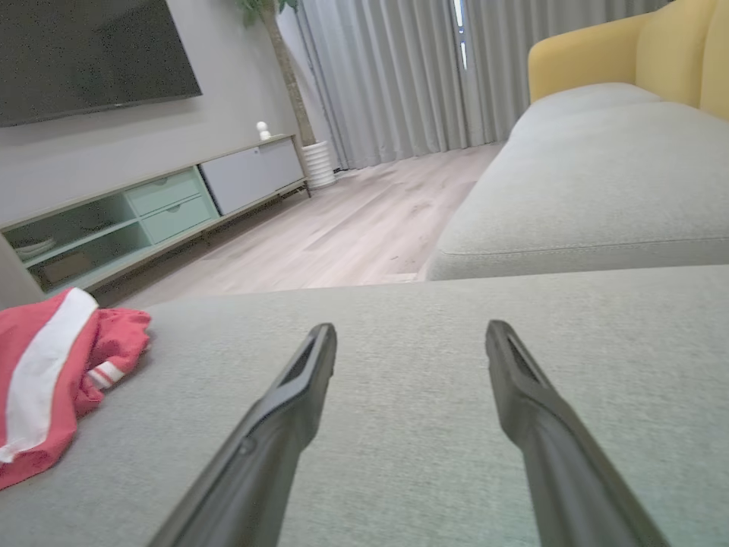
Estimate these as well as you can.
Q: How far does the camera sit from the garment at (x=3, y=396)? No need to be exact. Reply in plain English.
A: The depth is 31 centimeters.
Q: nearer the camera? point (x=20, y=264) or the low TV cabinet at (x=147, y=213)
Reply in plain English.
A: Point (x=20, y=264) is nearer.
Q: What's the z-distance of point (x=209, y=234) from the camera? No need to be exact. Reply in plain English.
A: 284 centimeters, roughly.
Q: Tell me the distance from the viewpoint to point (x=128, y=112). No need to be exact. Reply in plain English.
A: About 233 centimeters from the camera.
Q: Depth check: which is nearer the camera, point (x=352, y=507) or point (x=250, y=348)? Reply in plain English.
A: That's point (x=352, y=507).
